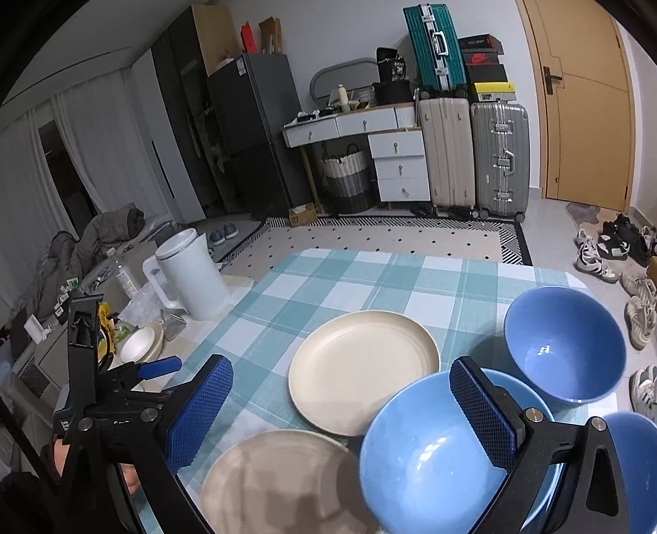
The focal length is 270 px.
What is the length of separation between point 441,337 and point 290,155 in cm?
224.4

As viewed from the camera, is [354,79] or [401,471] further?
[354,79]

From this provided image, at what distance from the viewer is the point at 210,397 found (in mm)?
83

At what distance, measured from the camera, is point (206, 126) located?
93.47 inches

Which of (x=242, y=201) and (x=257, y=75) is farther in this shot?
(x=242, y=201)

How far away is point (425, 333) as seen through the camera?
37.0 centimetres

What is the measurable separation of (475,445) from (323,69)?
2671mm

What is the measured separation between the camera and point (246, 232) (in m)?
2.488

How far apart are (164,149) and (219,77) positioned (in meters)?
1.450

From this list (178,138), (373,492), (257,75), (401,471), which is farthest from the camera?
(178,138)

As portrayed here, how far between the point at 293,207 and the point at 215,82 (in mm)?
1497

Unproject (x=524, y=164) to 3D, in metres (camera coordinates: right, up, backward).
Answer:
(1.232, 0.684, -1.265)

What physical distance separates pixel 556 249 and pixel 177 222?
14.012ft

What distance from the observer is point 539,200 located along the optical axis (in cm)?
172.7

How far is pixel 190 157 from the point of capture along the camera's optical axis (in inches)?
106.54

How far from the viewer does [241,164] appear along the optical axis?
7.850 feet

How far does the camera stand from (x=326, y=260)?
67.0 cm

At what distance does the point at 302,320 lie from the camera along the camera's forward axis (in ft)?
1.666

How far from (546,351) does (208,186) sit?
3.356 metres

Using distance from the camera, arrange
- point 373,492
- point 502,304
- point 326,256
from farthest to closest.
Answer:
point 326,256, point 502,304, point 373,492

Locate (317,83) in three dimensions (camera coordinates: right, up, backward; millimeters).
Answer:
(-122, 1726, -2056)

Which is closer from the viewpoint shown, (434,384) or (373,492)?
(373,492)

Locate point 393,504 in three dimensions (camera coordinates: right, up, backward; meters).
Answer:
(0.061, -0.233, -0.177)
